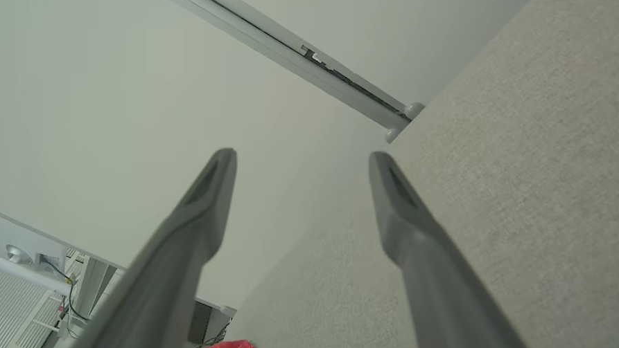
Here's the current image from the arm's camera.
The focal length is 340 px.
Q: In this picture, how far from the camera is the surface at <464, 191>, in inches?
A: 10.6
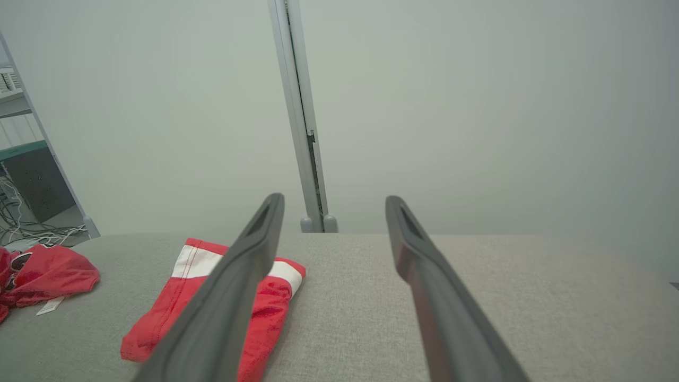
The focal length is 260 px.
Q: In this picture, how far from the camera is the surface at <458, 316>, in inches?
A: 2.4
